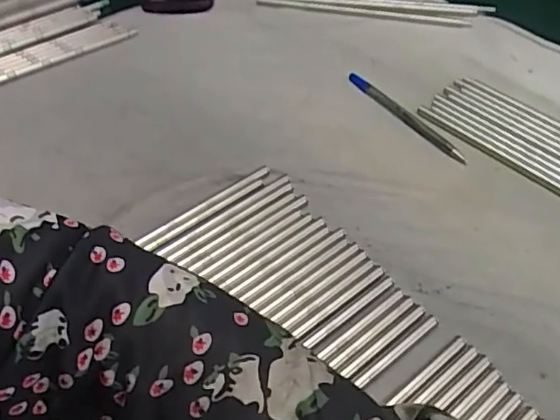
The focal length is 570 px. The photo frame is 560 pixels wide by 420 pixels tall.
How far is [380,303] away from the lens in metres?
0.356

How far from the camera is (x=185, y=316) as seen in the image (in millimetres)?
221

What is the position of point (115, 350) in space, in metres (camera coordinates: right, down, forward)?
(-0.062, 0.053, 0.210)

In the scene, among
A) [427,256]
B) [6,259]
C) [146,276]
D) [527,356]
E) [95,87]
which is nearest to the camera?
[6,259]

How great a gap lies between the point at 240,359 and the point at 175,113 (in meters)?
0.325

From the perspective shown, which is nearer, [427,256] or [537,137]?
[427,256]

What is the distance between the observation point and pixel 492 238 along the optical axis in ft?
1.299

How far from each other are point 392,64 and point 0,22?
1.315 feet

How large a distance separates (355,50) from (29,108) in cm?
31.2

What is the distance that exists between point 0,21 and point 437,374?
53.8 centimetres

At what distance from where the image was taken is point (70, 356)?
8.38 inches

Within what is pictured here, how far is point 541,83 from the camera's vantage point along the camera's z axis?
1.757ft

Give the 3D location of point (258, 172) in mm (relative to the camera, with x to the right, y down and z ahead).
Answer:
(-17, -28, 434)

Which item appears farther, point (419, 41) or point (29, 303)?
point (419, 41)

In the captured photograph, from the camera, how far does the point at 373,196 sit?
0.425m

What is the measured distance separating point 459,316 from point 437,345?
30mm

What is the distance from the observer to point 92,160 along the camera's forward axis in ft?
1.464

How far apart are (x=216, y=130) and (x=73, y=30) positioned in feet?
0.773

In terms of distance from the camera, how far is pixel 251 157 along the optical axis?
444mm

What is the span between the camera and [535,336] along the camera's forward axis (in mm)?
348

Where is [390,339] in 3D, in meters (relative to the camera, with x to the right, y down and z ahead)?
(0.065, 0.076, 0.339)

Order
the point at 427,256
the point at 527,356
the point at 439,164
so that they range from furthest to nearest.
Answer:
the point at 439,164 > the point at 427,256 > the point at 527,356

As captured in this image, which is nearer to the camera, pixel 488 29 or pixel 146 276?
pixel 146 276
